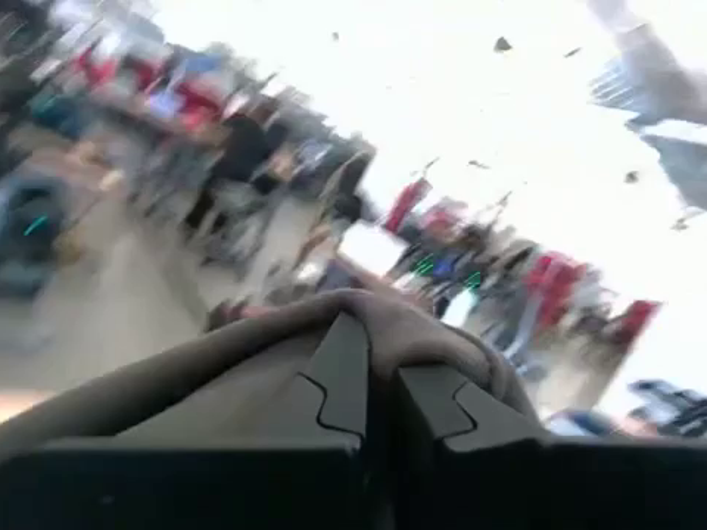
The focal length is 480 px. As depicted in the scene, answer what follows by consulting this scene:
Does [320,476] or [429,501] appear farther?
[429,501]

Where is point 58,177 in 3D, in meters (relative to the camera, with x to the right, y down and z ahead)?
(-1.304, -0.388, 2.005)

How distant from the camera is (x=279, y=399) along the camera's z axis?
0.215ft

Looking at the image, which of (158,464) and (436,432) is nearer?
(158,464)

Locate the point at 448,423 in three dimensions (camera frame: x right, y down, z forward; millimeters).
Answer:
(12, 20, 61)

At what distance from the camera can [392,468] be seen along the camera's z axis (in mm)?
78

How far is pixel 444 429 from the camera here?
60 mm

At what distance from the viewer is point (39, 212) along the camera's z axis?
81.18 inches

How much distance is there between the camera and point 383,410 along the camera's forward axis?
8.1 cm

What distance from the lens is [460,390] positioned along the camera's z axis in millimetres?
70

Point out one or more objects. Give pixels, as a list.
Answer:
- cloth (285,367)

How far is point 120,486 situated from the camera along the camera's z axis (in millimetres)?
34

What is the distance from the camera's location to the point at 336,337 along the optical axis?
89 millimetres

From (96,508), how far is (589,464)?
3.7 cm

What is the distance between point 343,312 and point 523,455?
0.068 m
